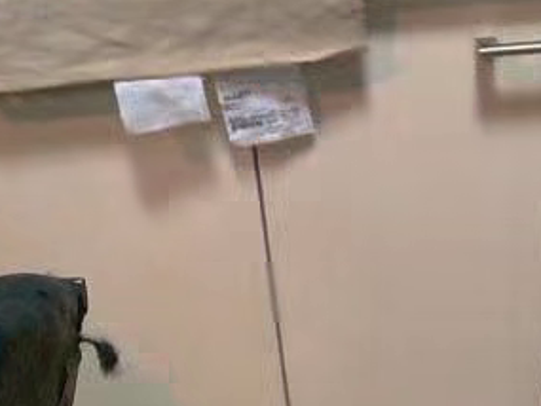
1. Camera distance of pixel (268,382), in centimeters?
Around 77.5 cm.
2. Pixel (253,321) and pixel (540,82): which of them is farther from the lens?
Pixel (253,321).
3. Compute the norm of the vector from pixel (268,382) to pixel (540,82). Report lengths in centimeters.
Around 39.2 cm.
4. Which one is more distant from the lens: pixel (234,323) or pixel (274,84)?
Pixel (234,323).
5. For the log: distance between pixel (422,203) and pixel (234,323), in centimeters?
Around 22.0 cm.
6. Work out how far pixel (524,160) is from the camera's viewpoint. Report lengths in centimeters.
Around 63.6 cm.
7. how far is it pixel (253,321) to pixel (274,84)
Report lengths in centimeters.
Around 24.6 cm.
